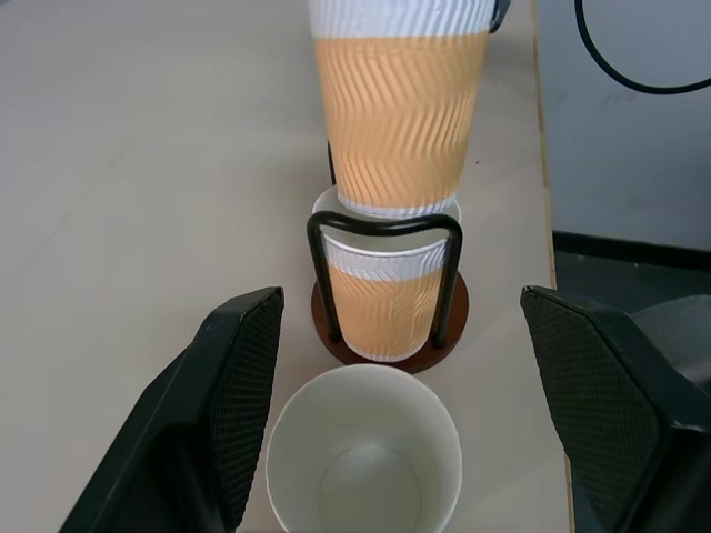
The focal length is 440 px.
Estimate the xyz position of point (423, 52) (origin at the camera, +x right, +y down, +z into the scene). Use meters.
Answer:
(0.021, -0.067, 0.135)

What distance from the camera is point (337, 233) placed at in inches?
7.57

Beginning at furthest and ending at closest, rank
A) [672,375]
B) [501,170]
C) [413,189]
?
[501,170]
[413,189]
[672,375]

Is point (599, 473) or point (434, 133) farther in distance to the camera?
point (434, 133)

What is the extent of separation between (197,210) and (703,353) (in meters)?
0.424

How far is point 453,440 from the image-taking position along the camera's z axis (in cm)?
17.0

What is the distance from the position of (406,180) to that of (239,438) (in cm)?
12.0

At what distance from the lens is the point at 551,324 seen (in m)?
0.089

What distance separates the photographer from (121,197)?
0.374m

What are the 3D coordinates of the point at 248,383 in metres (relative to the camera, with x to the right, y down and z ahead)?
(-0.019, 0.020, 0.076)

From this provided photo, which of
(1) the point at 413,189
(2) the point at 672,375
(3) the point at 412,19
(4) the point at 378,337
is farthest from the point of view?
(4) the point at 378,337

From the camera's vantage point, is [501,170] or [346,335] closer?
[346,335]

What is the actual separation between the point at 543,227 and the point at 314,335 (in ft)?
0.629

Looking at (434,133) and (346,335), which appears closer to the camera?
(434,133)

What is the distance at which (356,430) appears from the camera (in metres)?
0.229

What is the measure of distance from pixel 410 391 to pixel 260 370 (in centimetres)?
11.9

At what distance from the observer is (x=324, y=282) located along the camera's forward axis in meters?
0.223

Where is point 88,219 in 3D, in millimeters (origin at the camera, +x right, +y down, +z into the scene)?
(-222, -41, 361)

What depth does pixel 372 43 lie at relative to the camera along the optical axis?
0.443 ft

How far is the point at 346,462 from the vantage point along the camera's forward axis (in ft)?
0.781

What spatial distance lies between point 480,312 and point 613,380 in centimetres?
22.6

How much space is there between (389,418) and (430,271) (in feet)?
0.246

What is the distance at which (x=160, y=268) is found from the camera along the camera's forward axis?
32.7cm
